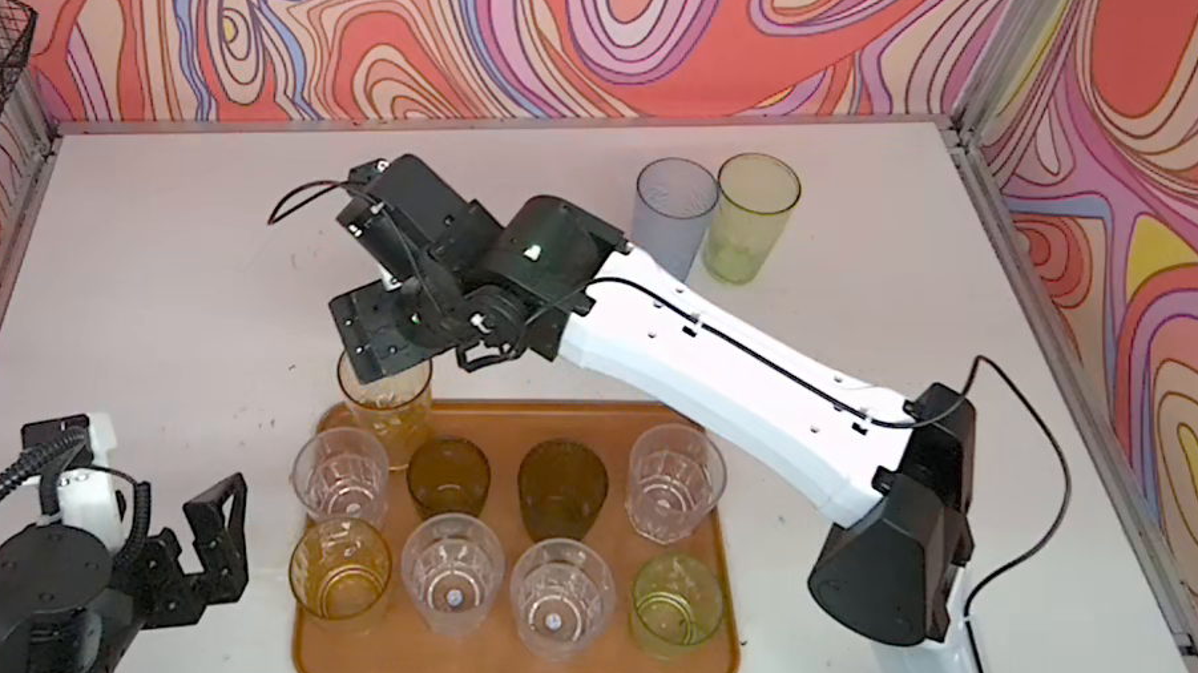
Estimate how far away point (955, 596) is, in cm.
55.1
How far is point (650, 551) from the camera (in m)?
0.895
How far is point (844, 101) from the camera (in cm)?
126.4
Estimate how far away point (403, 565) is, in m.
0.786
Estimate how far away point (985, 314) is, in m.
1.055
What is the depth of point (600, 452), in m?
0.847
